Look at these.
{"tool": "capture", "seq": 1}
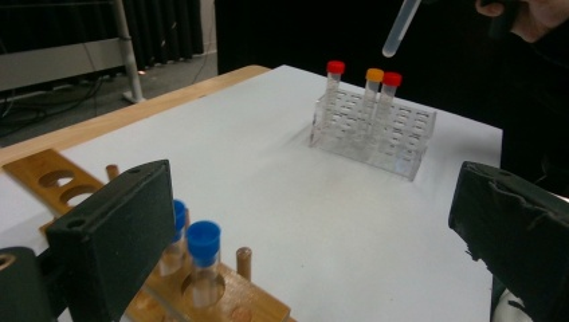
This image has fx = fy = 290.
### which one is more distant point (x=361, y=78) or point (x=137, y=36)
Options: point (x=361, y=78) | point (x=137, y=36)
point (x=137, y=36)

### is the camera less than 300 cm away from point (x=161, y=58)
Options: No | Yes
Yes

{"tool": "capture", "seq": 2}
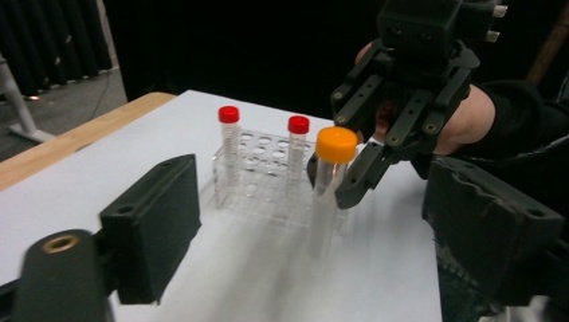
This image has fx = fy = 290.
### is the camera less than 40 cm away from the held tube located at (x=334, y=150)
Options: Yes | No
Yes

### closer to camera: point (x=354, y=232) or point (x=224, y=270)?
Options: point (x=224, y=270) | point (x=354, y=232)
point (x=224, y=270)

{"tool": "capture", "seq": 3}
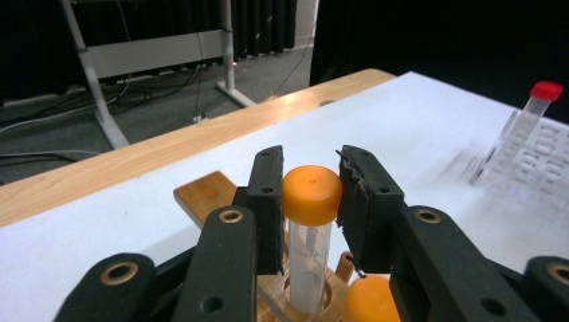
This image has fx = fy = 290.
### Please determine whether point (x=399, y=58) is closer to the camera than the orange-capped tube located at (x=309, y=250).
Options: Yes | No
No

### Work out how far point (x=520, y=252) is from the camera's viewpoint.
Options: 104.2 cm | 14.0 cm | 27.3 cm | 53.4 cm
27.3 cm

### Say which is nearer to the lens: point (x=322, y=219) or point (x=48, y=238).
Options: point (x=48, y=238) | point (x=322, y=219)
point (x=322, y=219)

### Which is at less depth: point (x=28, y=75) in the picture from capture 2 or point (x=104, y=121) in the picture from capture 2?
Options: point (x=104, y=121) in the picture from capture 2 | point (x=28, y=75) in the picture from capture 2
point (x=104, y=121) in the picture from capture 2

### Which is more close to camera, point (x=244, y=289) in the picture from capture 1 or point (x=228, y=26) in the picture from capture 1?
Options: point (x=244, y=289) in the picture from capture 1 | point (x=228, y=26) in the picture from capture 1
point (x=244, y=289) in the picture from capture 1

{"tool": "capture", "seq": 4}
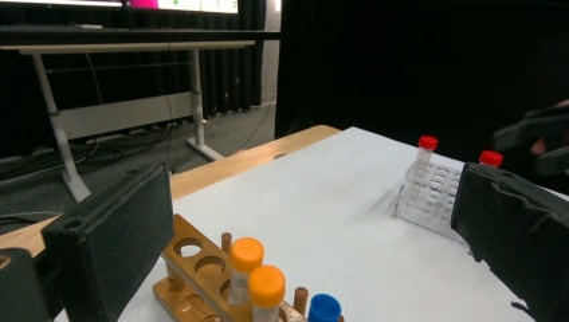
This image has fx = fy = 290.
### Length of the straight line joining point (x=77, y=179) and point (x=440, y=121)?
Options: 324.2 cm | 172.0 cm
172.0 cm

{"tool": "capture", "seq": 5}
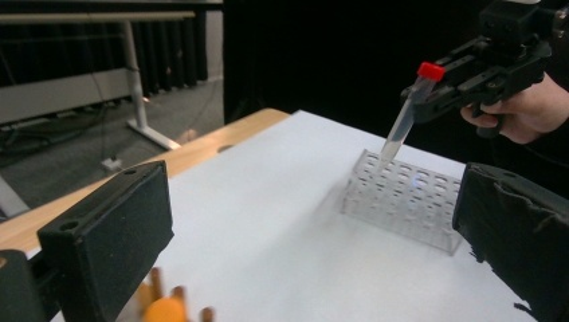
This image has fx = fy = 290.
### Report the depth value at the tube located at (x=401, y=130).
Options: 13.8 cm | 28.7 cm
28.7 cm

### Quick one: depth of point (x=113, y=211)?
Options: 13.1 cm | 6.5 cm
6.5 cm

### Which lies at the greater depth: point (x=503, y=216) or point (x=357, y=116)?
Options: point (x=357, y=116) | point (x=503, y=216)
point (x=357, y=116)

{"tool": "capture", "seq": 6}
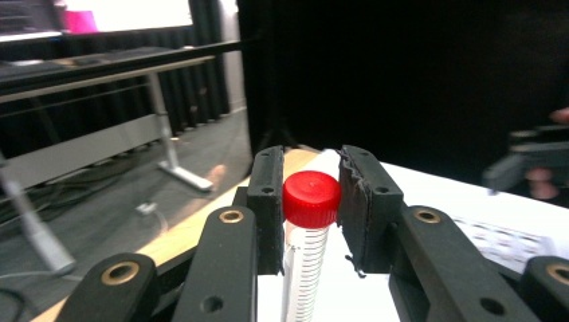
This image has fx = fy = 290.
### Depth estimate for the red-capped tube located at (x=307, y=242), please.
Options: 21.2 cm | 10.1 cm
10.1 cm

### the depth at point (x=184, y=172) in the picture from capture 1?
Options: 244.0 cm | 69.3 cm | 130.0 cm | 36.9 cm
36.9 cm

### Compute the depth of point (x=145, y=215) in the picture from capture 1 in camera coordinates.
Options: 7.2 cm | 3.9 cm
7.2 cm

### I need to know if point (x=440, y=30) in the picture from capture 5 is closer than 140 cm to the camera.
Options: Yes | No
Yes

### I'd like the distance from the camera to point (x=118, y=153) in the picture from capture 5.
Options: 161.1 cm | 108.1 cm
161.1 cm

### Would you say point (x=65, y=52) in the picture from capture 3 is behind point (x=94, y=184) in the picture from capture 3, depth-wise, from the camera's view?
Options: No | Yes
Yes

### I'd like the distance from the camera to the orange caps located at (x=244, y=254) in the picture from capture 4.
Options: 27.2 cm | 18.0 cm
18.0 cm

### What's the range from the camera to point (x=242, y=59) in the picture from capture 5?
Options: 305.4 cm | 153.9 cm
153.9 cm

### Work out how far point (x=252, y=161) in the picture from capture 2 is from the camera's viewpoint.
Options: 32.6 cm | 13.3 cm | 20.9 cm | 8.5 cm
32.6 cm

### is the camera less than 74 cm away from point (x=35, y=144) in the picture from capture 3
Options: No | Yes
No

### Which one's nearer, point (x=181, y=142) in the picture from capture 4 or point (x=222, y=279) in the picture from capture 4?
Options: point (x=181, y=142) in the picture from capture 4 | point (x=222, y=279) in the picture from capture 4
point (x=222, y=279) in the picture from capture 4

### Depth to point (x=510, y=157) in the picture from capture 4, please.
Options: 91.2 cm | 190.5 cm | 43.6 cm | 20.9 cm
91.2 cm

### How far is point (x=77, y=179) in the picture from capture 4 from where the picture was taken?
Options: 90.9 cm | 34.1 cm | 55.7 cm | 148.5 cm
148.5 cm

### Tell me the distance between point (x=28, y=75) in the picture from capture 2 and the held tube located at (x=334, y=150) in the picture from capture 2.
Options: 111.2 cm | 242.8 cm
242.8 cm

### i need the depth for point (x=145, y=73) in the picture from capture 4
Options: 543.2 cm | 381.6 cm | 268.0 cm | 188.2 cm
188.2 cm

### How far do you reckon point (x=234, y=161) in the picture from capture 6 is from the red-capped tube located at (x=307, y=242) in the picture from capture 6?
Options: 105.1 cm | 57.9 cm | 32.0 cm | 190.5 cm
190.5 cm

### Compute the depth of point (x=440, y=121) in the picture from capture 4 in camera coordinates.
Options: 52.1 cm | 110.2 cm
110.2 cm

